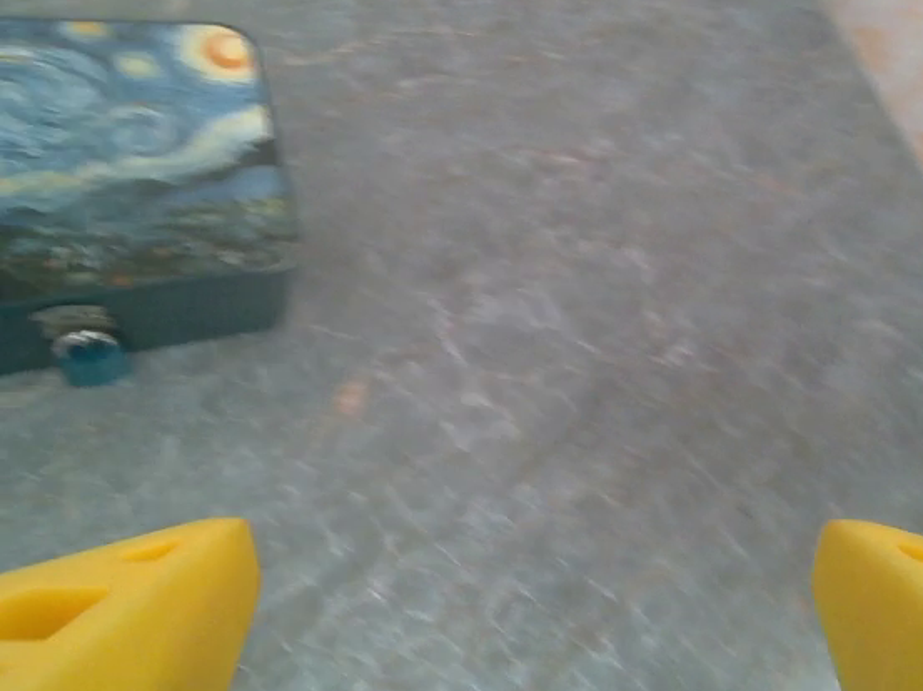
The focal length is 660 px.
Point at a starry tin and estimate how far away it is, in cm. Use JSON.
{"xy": [134, 189], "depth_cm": 25.8}
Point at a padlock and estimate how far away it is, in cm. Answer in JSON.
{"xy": [92, 353], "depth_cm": 27.0}
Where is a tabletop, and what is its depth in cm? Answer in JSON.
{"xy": [635, 289], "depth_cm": 42.6}
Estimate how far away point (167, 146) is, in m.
0.270
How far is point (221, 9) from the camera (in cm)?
39.4
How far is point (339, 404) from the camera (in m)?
0.329
